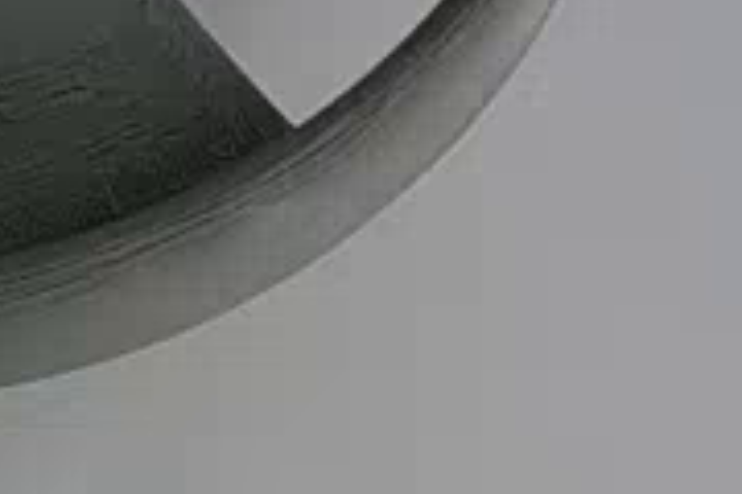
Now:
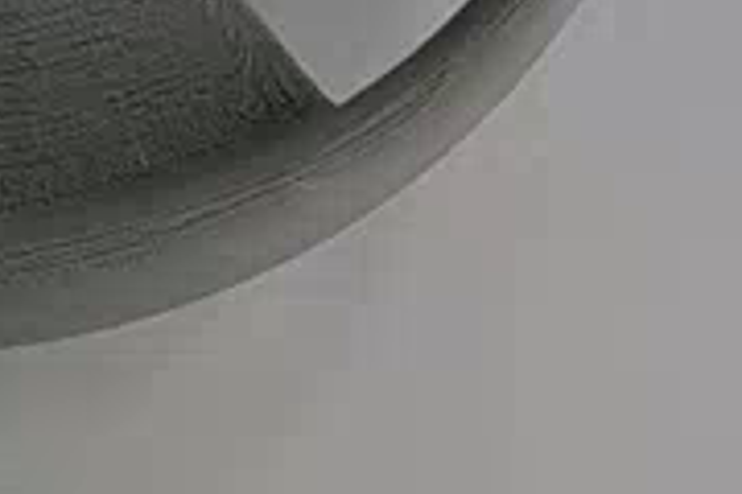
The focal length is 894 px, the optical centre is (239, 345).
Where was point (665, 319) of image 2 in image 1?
[489, 425]
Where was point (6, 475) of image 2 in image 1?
out of view
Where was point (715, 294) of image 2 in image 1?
[532, 409]
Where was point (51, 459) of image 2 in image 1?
out of view
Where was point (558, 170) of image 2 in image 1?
[414, 293]
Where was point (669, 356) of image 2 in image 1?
[488, 457]
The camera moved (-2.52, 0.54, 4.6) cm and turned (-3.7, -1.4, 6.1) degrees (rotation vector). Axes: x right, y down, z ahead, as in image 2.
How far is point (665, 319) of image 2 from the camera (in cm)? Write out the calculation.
Match in image 1: (489, 425)
Lens distortion: small
Corrected for the turn = (489, 425) rotated by (3.7, 1.4, -6.1) degrees = (516, 339)
Disparity in x = 516 - 665 = -149 px
Pixels from centre = 516 - 239 = 277 px
Depth = (focal length * move right - pixels from centre * move ahead) / disparity = (894 * (-2.52) - 277 * 4.6) / (-149) = (-2252.88 - 1274.2) / (-149) = -3527.08 / (-149) = 23.7 cm
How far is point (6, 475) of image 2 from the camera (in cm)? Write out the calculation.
Match in image 1: out of view, so can't triangulate
Depth ≈ 22.7 cm
